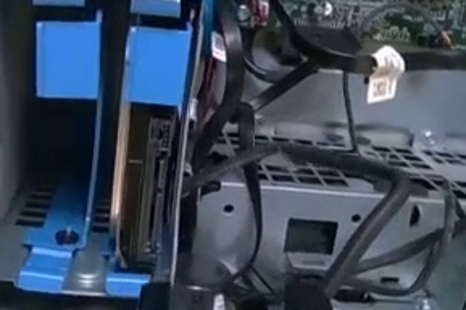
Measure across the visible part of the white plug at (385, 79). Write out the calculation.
Physical span ≈ 2.2 cm
Endpoints: (382, 101), (390, 45)
Span in pixels = √((390 − 382)² + (101 − 45)²) = 57 px
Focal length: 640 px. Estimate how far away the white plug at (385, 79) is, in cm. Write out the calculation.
Distance = focal length × physical span ÷ span in pixels = 640 × 2.2 ÷ 57 = 24.7 cm
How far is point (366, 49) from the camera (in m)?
0.354
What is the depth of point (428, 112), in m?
0.383
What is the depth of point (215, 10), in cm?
25.5
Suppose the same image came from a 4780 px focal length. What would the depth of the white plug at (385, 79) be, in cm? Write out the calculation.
Distance = focal length × physical span ÷ span in pixels = 4780 × 2.2 ÷ 57 = 184.5 cm
